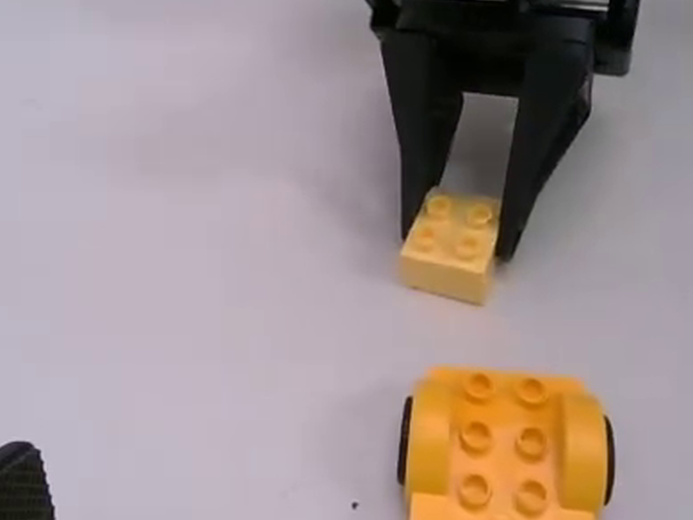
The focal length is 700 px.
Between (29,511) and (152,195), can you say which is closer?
(29,511)

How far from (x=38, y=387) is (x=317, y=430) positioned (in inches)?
4.03

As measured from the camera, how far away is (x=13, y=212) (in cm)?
31.1

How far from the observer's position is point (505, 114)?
1.075 ft

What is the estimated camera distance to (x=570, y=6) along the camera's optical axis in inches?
8.98

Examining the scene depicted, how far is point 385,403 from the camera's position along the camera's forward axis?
0.24 meters

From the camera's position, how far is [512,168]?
0.24m

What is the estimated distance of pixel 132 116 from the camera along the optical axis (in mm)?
346

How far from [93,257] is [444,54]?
0.535 ft

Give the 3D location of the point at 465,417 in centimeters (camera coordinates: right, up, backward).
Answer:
(3.6, -4.7, -20.8)

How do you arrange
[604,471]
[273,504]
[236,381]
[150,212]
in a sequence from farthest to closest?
[150,212] → [236,381] → [273,504] → [604,471]

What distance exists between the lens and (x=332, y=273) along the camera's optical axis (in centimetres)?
27.5

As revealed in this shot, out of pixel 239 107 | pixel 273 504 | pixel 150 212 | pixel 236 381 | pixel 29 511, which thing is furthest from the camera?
pixel 239 107

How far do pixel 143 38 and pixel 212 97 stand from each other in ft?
0.25

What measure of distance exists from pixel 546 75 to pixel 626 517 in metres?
0.14

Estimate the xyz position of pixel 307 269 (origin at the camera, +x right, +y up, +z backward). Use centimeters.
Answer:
(-1.5, -0.4, -27.7)

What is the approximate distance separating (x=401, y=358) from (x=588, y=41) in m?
0.13

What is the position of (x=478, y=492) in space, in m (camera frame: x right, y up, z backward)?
(0.037, -0.064, -0.194)

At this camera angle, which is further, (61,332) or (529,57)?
(61,332)

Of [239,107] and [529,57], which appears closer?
[529,57]

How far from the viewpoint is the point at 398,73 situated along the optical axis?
0.825 ft

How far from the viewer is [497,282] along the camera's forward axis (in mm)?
266

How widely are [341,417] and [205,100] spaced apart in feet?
0.62
